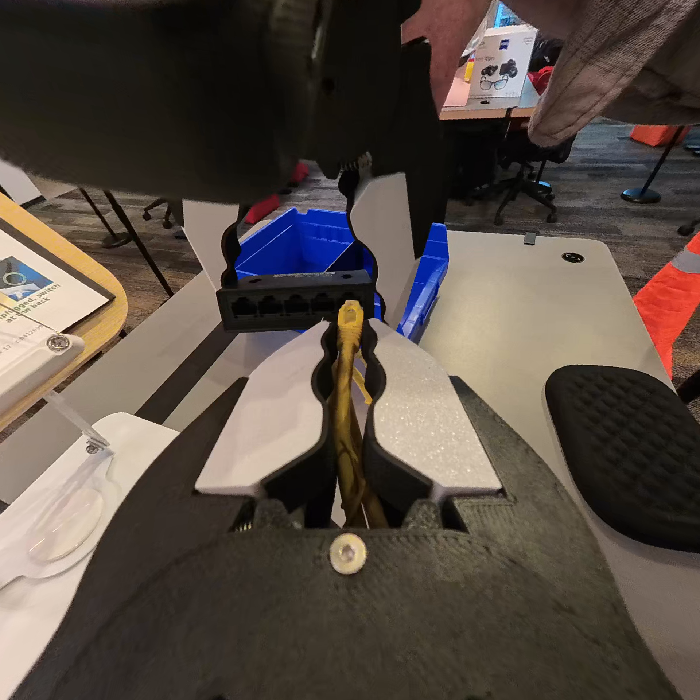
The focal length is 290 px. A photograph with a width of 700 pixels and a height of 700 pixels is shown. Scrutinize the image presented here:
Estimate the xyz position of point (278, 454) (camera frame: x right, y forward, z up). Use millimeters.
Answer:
(-17, 70, -25)

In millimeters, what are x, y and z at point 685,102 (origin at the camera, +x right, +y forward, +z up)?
(176, 154, 130)

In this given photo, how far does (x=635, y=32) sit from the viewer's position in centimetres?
11.7

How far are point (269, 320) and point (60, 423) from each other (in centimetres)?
40.4

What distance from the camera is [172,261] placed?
2207 mm

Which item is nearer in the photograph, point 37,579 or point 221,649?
point 221,649

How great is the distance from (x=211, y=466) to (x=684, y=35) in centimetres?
25.2

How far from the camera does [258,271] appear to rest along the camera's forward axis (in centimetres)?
49.2

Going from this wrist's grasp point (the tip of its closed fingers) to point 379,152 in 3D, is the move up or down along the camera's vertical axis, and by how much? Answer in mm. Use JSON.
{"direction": "up", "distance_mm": 60}

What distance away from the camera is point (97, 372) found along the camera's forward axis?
1.427ft

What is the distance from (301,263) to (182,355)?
28.1 cm

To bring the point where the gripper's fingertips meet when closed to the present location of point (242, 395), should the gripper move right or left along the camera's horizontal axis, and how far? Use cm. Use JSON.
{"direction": "left", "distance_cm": 3.2}

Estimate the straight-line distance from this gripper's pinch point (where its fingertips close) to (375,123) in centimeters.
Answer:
7.9

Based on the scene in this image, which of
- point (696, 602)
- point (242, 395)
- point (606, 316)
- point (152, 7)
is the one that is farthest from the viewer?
point (606, 316)

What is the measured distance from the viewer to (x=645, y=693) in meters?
0.04

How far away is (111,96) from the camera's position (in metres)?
0.03

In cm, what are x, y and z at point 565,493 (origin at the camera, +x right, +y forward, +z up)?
(4.5, 6.2, -3.0)

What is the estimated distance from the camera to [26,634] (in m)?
0.23

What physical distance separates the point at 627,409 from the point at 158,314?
67.4cm

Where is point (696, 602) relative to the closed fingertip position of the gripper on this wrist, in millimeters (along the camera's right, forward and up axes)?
(256, 75, -197)

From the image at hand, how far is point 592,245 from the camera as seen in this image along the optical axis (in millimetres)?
554

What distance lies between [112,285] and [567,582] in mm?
334

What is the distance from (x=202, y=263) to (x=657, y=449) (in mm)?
411

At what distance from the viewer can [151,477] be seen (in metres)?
0.07

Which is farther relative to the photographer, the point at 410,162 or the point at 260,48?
the point at 410,162

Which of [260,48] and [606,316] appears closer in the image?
[260,48]

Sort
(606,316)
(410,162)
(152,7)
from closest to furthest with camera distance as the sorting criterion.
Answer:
1. (152,7)
2. (410,162)
3. (606,316)
